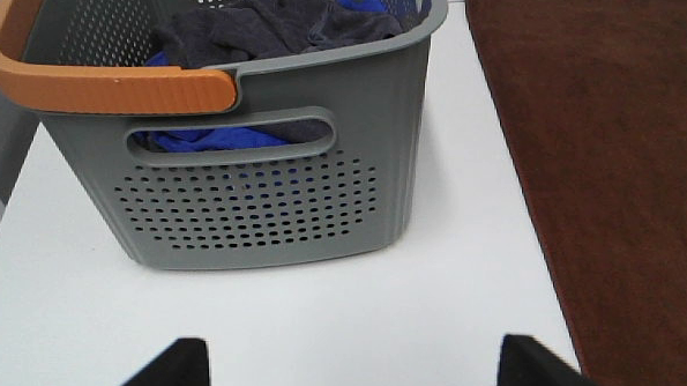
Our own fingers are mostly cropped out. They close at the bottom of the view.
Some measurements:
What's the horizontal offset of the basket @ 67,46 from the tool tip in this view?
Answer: 7.6 in to the left, approximately.
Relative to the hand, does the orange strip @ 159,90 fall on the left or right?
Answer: Easy: left.
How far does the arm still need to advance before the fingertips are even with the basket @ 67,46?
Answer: Something like 12.6 in.
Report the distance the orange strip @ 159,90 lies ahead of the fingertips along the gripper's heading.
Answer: Around 7.8 in forward.
